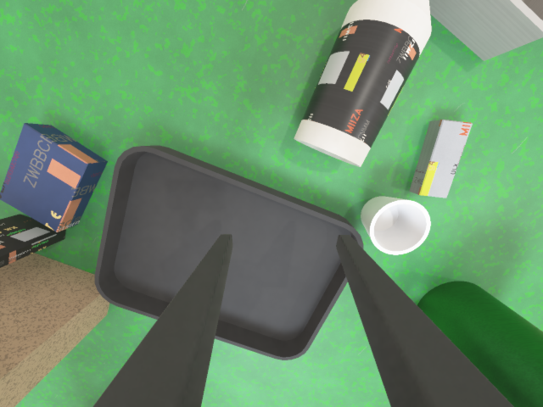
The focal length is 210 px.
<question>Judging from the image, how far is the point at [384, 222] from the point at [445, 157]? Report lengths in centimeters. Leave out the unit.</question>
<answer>7.7</answer>
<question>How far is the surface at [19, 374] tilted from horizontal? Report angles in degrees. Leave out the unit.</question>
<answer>90</answer>
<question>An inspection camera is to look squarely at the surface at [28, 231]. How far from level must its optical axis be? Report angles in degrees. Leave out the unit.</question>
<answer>0</answer>
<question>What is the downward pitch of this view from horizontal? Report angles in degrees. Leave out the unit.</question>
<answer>74</answer>
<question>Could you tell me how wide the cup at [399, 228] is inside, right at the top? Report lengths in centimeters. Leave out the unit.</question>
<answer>4.4</answer>
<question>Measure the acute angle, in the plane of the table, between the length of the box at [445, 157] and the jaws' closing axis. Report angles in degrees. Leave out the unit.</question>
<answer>84</answer>
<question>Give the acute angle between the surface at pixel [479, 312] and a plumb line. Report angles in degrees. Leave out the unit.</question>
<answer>0</answer>
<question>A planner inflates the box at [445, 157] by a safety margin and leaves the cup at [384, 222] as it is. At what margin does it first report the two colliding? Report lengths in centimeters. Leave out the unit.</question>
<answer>1.3</answer>
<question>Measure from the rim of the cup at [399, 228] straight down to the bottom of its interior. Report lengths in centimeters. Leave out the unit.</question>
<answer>3.4</answer>
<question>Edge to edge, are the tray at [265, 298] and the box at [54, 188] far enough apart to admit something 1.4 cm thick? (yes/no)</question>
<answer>yes</answer>
